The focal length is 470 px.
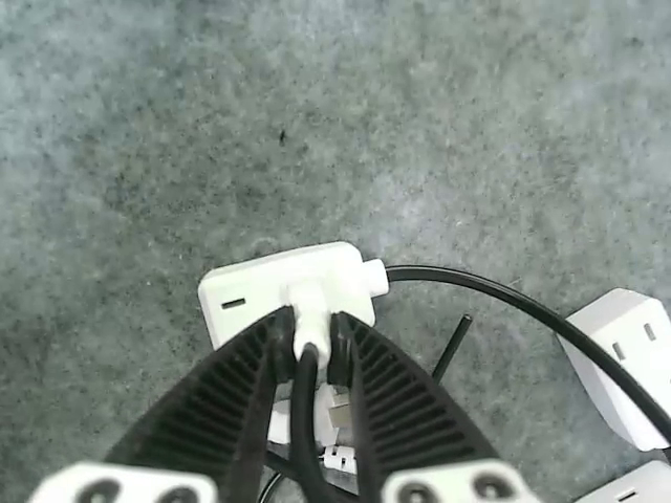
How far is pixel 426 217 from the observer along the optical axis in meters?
0.141

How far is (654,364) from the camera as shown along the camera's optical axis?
0.140 metres

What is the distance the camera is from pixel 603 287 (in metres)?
0.154

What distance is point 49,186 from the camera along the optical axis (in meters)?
0.126

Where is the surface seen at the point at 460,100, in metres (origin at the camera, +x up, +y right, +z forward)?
(0.044, 0.033, 0.136)

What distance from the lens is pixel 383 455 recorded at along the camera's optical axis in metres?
0.081

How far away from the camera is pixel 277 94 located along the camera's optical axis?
0.422 feet

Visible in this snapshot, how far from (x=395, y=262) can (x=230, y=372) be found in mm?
63

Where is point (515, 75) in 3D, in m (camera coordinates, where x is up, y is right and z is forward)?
(0.051, 0.049, 0.137)

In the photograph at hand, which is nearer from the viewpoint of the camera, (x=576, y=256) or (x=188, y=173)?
(x=188, y=173)

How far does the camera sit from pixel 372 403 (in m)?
0.093

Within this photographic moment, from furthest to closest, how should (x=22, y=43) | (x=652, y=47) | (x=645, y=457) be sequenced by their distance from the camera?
(x=645, y=457), (x=652, y=47), (x=22, y=43)

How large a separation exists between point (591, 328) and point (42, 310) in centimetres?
15.8

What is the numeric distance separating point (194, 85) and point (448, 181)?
0.075 meters

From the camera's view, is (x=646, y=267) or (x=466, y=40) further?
(x=646, y=267)

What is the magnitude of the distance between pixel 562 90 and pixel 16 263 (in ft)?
0.531

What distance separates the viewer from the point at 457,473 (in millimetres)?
74

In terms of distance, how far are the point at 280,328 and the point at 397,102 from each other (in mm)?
71

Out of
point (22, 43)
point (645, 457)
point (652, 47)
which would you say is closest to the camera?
point (22, 43)

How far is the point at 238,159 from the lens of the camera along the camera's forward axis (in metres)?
0.131

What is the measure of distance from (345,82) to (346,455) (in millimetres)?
110

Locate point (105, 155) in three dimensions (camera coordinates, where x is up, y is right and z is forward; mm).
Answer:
(26, -64, 126)
